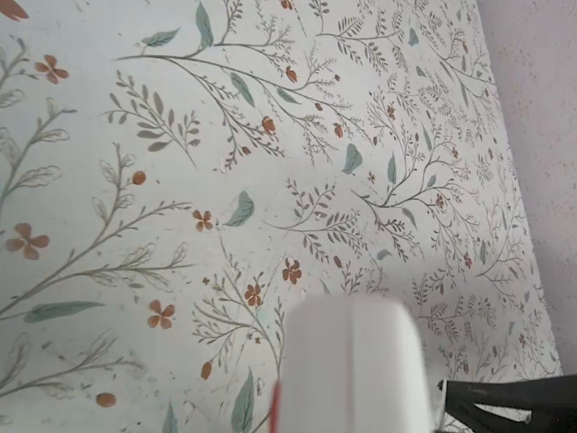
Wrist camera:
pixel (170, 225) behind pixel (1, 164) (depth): 1.7 in
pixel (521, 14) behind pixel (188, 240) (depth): 19.1 in
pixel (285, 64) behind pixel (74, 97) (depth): 4.4 in
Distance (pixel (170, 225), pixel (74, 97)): 2.7 in
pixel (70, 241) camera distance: 8.2 in
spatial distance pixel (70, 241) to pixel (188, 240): 2.2 in
